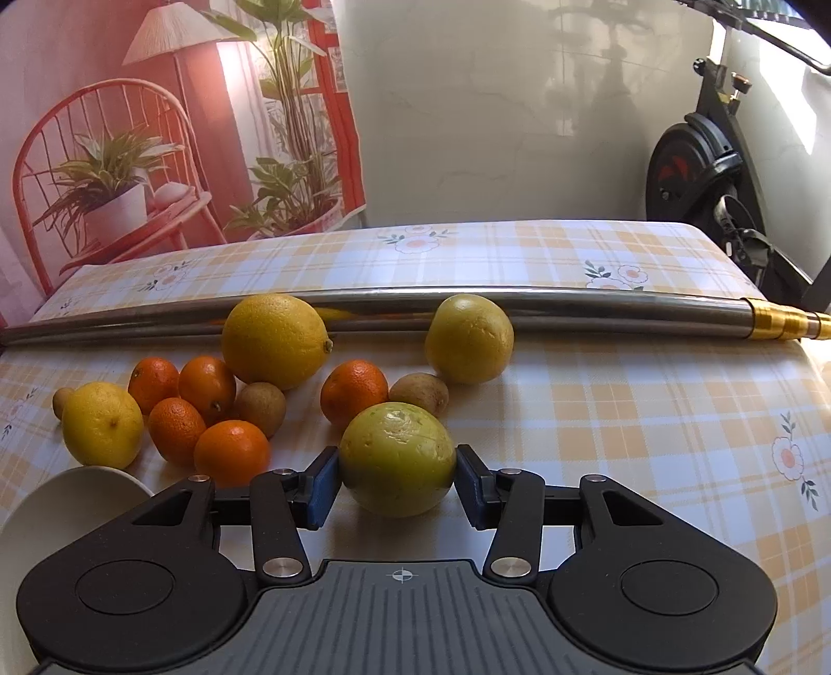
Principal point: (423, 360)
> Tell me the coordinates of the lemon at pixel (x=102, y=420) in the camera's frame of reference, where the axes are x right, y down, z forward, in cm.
(-16.0, 3.1, 16.4)
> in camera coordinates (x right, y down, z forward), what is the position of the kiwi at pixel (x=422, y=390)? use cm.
(1.1, 1.3, 18.2)
